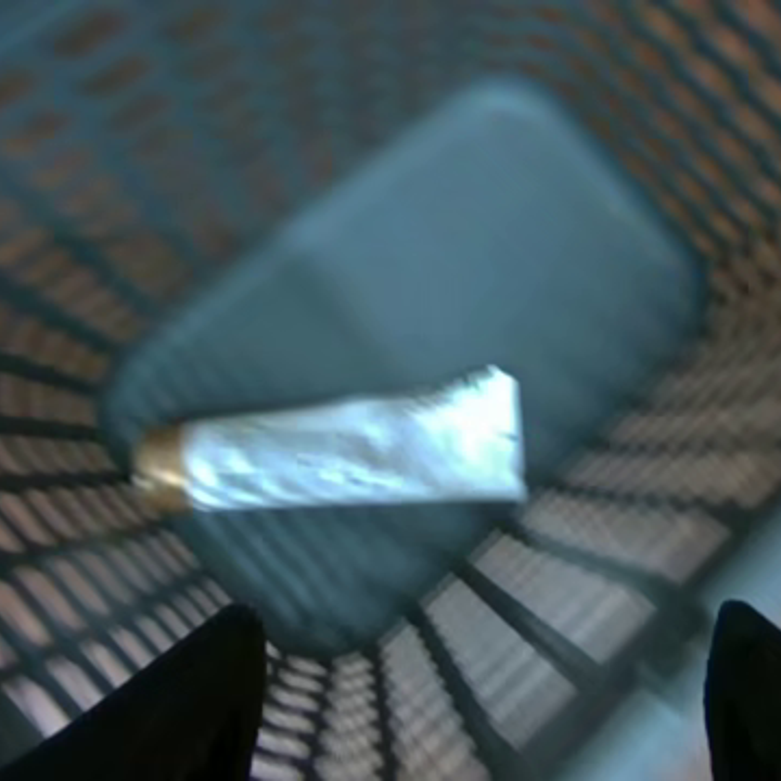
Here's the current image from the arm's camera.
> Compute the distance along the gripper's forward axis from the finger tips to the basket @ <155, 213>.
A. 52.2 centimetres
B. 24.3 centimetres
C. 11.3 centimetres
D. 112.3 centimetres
B.
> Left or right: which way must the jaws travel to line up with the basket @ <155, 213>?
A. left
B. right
A.
